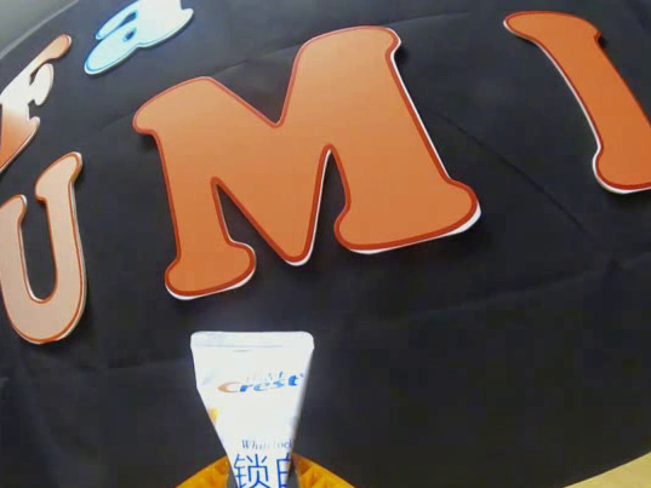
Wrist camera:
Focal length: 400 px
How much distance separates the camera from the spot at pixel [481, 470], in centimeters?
32.4 cm or so.
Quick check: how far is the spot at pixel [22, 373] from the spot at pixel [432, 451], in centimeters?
Best guess: 62.4 cm.
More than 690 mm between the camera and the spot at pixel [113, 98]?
no
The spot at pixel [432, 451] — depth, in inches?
Around 13.4 in.
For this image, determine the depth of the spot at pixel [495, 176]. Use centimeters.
About 36.5 cm.
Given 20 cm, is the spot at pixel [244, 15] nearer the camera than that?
no
